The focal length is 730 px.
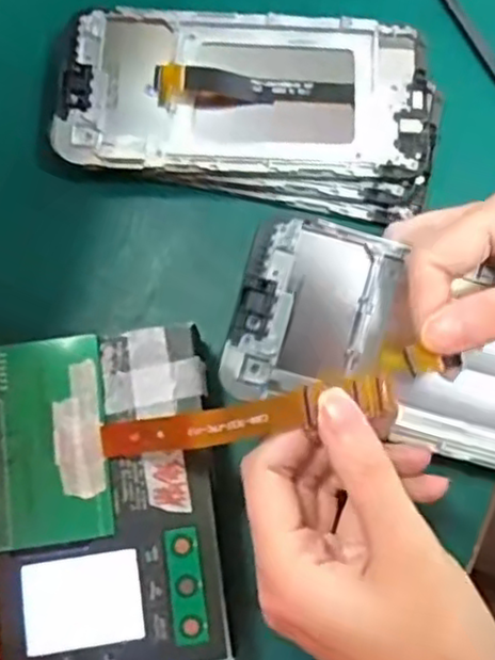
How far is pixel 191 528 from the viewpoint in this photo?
267 millimetres

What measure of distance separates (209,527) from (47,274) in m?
0.136

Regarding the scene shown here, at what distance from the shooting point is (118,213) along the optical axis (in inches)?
12.99

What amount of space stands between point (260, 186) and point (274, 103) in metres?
0.038

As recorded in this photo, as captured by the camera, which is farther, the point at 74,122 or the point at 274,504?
the point at 74,122

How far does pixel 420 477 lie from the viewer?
264mm

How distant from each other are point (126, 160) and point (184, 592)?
0.575 feet

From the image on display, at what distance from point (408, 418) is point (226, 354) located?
0.074 m

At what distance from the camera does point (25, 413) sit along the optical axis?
27.6 centimetres

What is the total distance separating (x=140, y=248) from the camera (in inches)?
12.84

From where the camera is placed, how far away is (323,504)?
27.2cm

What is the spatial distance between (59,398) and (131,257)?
0.078 metres

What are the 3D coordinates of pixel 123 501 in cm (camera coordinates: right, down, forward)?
(-4.5, 6.3, 26.9)

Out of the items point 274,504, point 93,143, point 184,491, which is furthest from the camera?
point 93,143

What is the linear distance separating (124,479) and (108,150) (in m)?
0.137

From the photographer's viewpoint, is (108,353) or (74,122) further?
(74,122)

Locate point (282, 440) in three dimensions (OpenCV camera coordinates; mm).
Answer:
(12, 39, 251)

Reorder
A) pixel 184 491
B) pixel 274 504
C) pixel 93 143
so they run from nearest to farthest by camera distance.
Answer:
pixel 274 504 → pixel 184 491 → pixel 93 143

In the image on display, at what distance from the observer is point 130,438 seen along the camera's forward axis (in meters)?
0.267

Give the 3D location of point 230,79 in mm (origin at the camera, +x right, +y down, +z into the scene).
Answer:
(-7, -109, 319)

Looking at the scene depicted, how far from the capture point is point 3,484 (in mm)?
270

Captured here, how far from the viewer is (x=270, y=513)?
0.243 m

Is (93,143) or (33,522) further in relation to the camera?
(93,143)
